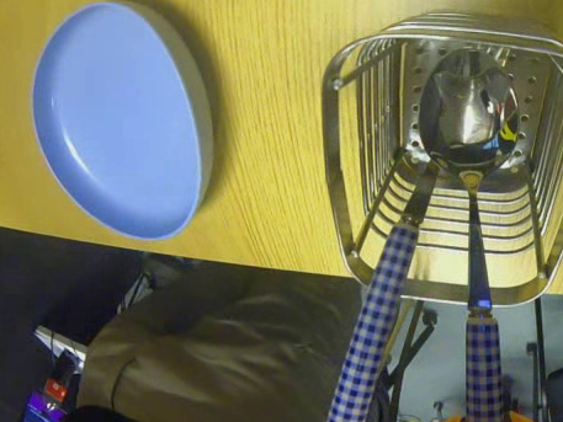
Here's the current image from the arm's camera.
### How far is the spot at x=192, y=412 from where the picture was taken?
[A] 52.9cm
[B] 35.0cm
B

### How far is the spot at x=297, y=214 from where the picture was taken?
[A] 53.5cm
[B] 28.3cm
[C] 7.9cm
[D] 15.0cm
B

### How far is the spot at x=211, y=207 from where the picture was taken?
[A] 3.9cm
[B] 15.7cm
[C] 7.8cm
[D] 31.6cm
D

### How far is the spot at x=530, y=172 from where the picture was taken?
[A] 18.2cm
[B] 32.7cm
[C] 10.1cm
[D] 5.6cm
A

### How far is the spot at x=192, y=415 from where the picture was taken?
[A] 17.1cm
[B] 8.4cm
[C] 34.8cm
C

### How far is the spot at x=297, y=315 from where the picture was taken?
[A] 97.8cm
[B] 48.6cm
B

